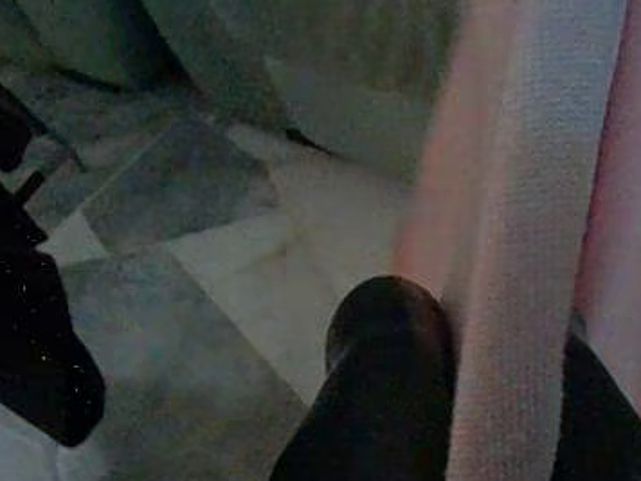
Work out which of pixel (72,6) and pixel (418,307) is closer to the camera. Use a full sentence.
From the camera's viewpoint, the closer of pixel (72,6) and pixel (418,307) is pixel (418,307).
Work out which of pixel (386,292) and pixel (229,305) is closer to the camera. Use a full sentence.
From the camera's viewpoint, the closer of pixel (386,292) and pixel (229,305) is pixel (386,292).
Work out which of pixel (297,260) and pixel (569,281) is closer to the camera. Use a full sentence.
From the camera's viewpoint, the closer of pixel (297,260) and pixel (569,281) is pixel (569,281).
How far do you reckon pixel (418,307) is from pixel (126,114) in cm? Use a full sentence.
The straight-line distance between pixel (418,307) and pixel (126,114) is 103.9 centimeters.
